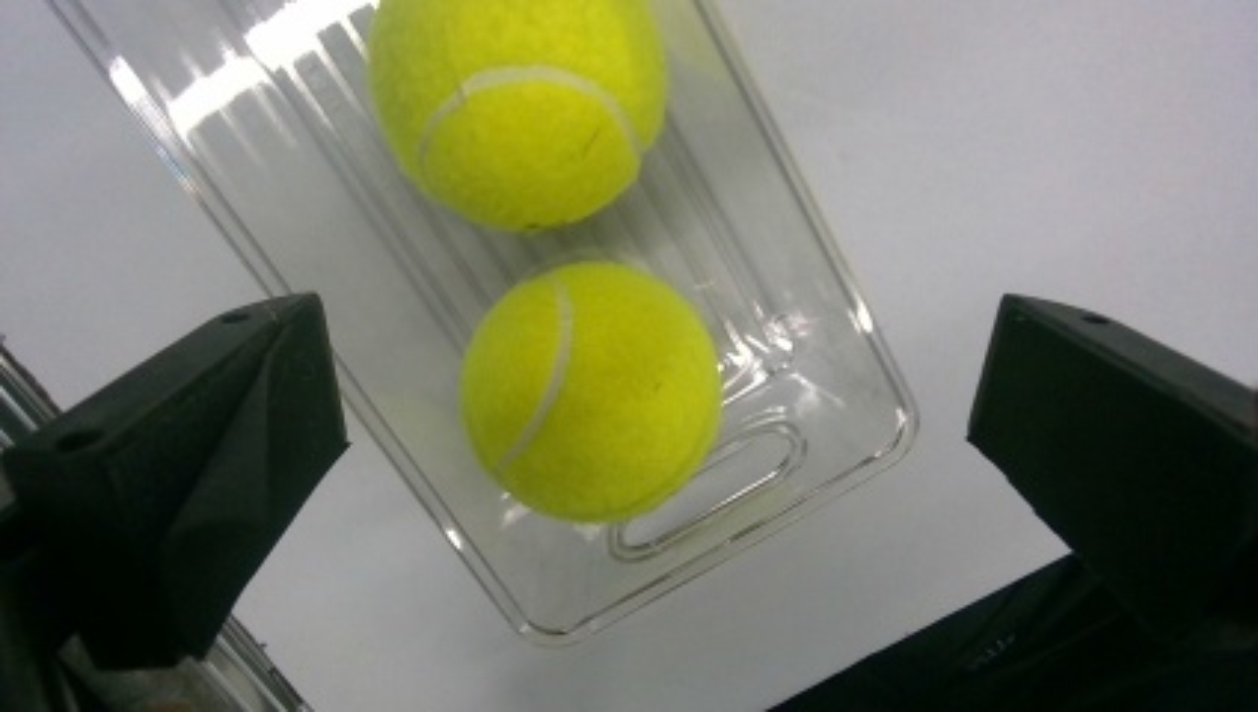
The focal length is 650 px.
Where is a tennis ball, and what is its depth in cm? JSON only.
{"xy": [591, 381], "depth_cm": 13.8}
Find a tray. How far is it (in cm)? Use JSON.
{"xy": [238, 72], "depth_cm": 17.8}
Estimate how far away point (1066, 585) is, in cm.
25.1
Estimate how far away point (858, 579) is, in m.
0.231
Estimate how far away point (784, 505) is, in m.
0.221
